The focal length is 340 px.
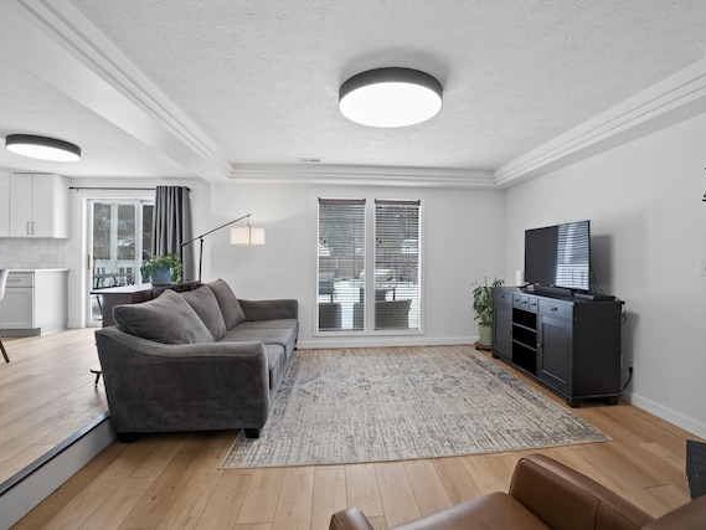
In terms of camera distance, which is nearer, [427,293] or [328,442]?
[328,442]

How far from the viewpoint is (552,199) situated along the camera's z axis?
3.89m

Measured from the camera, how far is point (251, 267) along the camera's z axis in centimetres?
478

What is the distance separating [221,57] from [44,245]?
5243 mm

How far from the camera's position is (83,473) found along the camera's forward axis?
2032 millimetres

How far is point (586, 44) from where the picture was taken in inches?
74.7

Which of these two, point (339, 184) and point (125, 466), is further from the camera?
point (339, 184)

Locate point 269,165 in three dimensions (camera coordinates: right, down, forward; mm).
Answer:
(-1071, -1290, 4465)

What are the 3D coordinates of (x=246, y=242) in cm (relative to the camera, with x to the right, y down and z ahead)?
(-129, -27, 420)

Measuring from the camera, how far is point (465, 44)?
76.3 inches

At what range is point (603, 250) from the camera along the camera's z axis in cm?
318

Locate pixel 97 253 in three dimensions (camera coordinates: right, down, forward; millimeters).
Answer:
(-4092, -178, 5616)

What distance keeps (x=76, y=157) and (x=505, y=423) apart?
16.5ft

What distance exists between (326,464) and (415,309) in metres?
3.12

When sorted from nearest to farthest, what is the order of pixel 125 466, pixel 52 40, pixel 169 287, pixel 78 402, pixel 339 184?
pixel 52 40 < pixel 125 466 < pixel 78 402 < pixel 169 287 < pixel 339 184

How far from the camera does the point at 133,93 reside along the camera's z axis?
2.33 m

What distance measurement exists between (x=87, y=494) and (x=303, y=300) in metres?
3.10

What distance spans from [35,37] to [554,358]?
410 cm

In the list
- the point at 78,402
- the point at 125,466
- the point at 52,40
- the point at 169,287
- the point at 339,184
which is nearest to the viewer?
the point at 52,40

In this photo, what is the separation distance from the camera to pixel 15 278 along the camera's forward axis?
4914 millimetres

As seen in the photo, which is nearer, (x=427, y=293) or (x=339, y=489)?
(x=339, y=489)

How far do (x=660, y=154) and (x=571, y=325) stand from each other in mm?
1534

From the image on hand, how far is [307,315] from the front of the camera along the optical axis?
4.77 metres
